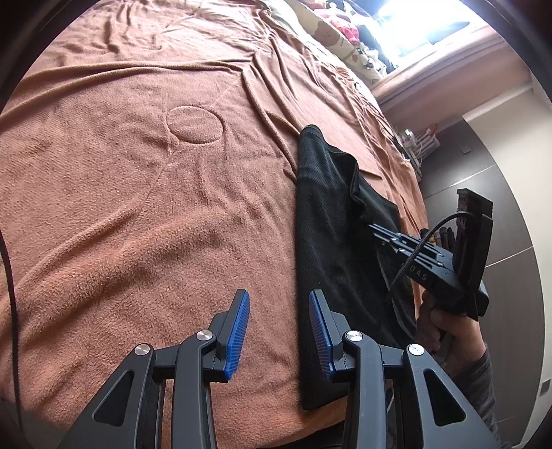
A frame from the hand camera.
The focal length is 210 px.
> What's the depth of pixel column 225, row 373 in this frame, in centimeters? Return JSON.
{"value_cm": 6.2}
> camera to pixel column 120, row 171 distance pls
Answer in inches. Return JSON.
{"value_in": 4.3}
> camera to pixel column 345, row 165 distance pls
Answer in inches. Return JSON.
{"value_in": 10.1}
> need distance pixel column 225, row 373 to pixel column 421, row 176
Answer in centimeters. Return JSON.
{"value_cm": 204.2}
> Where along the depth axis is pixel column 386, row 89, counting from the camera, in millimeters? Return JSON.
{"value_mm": 1149}
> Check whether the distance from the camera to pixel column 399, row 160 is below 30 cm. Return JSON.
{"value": false}
